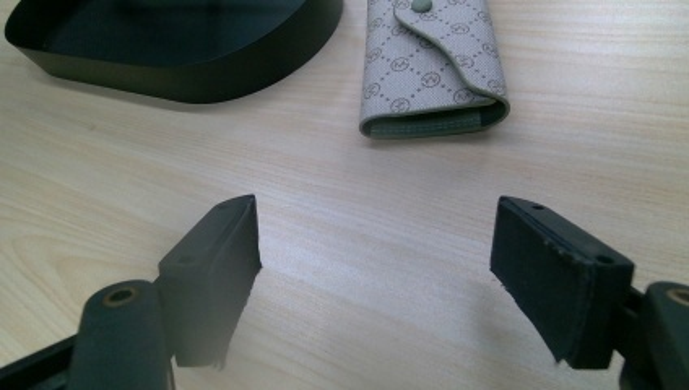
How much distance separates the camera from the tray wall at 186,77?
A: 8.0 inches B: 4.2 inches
A

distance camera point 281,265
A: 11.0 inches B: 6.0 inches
B

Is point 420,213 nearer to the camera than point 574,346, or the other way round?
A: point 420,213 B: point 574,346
B

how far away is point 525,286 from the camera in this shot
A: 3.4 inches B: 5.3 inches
A

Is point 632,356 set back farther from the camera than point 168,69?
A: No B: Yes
A

